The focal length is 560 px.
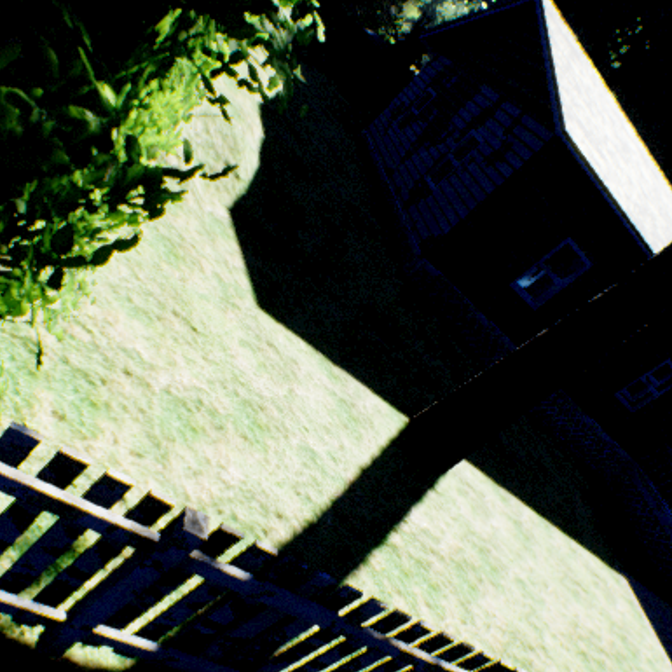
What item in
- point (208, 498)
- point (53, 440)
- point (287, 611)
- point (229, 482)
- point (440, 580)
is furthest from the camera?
point (440, 580)

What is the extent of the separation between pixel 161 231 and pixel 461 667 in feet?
18.0

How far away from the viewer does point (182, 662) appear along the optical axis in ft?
9.65

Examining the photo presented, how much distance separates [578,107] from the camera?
1163 cm

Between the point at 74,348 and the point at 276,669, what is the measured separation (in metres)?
2.79

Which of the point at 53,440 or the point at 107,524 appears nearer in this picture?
the point at 107,524

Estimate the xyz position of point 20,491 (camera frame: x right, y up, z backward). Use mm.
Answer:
(-1224, -606, -2112)

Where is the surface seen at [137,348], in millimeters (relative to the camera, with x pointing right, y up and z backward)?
(-1757, -123, -4912)

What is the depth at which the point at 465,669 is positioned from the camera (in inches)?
131

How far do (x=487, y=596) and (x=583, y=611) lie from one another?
3.12 m

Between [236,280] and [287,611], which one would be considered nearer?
[287,611]

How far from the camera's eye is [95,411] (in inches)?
160

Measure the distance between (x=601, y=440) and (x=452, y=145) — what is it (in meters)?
9.41

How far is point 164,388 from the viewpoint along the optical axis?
15.8 feet

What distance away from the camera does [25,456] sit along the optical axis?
2.07 metres

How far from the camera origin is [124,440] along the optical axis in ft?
13.4

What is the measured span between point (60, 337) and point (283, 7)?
5.95 feet

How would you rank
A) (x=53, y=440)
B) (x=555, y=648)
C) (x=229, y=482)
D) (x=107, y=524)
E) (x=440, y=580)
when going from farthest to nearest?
(x=555, y=648)
(x=440, y=580)
(x=229, y=482)
(x=53, y=440)
(x=107, y=524)

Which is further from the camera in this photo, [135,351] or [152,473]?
[135,351]

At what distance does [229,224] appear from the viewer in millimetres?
8385

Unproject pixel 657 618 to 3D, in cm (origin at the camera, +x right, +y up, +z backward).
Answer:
(675, -597, -1138)

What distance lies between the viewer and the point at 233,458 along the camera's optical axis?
486 centimetres

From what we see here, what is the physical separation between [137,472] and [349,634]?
1955 millimetres
